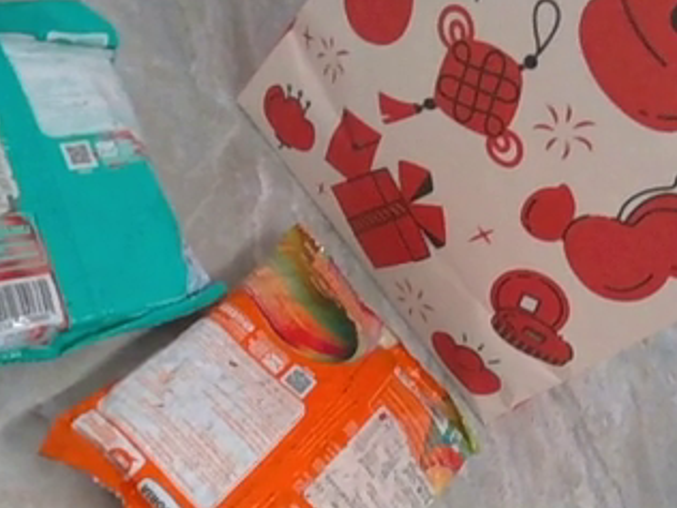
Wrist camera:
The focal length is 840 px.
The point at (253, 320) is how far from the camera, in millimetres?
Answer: 344 mm.
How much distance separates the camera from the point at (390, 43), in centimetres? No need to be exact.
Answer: 35 cm.
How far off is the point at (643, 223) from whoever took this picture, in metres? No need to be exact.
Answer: 0.31 m.
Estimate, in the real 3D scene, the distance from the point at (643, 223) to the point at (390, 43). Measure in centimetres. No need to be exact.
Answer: 12 cm.
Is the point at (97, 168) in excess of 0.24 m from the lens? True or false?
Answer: True.
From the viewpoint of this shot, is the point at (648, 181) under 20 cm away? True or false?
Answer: False.
